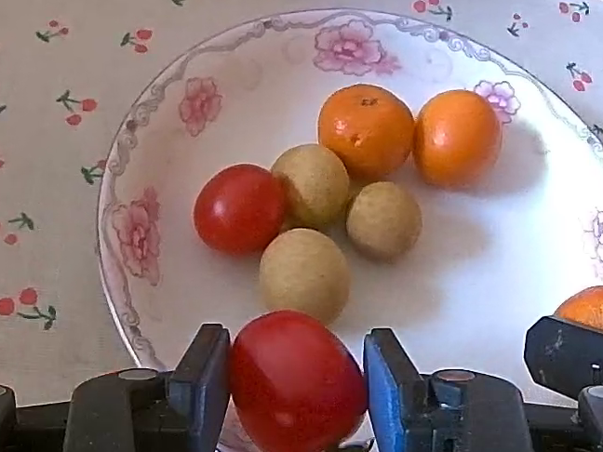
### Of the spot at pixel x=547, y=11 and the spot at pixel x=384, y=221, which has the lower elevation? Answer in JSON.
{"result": "spot at pixel x=547, y=11"}

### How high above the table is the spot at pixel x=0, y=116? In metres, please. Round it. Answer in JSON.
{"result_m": 0.00}

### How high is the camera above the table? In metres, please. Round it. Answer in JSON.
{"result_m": 0.20}

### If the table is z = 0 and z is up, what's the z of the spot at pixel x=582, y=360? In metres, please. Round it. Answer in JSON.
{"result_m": 0.06}

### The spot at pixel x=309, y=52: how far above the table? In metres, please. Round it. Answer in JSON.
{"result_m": 0.02}

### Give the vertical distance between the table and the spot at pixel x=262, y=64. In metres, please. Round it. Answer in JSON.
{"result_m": 0.02}

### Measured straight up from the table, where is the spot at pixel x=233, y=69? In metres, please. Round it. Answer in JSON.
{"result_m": 0.02}

